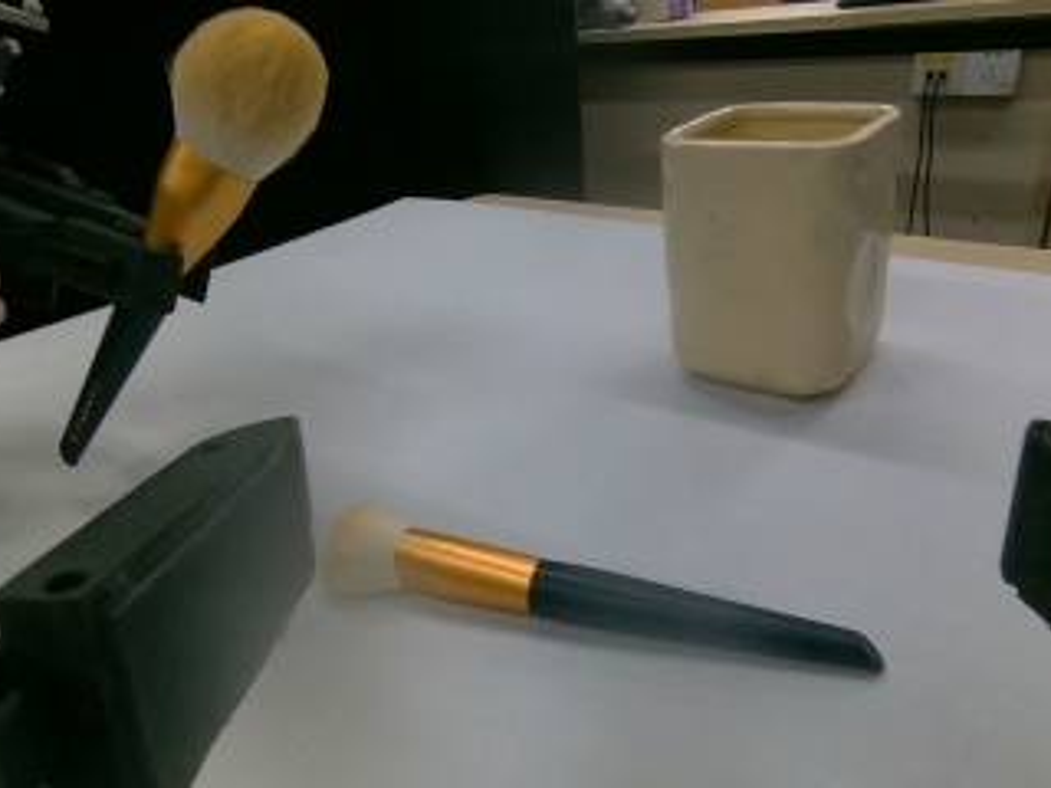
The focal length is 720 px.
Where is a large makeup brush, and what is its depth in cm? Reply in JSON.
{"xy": [251, 73], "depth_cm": 22.9}
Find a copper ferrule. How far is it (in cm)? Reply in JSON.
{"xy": [458, 569], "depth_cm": 21.7}
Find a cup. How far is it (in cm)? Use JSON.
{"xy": [776, 169], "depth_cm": 25.8}
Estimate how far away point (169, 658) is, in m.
0.062
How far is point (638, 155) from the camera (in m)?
1.762
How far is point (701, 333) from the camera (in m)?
0.313
